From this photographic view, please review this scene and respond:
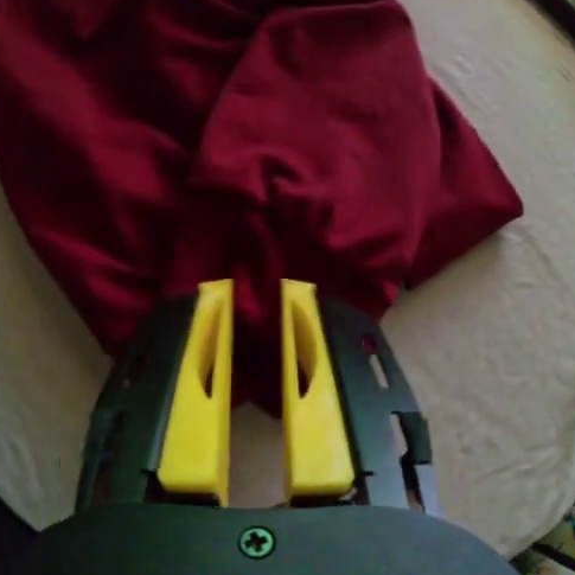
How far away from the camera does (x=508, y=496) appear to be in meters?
0.23

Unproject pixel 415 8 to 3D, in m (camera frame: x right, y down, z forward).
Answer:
(0.162, -0.331, 0.305)

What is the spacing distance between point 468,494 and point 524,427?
76mm

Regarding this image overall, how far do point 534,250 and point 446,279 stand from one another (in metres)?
0.11

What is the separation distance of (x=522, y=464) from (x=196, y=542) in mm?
313

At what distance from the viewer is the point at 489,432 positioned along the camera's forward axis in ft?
0.76

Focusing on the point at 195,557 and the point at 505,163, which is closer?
the point at 195,557

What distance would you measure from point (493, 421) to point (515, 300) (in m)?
0.10

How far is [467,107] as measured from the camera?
28.0 cm

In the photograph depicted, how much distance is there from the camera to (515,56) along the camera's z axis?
0.33 metres

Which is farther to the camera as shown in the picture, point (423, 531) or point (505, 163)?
point (505, 163)

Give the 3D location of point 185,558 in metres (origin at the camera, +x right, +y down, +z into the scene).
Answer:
(-0.015, 0.043, 0.041)

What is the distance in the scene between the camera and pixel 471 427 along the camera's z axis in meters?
0.23

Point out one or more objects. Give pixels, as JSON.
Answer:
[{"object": "round table", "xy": [535, 208]}]

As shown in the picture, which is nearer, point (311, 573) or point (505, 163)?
point (311, 573)

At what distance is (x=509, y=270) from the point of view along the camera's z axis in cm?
25.7

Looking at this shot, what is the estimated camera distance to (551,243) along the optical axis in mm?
271

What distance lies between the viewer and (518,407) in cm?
23.8
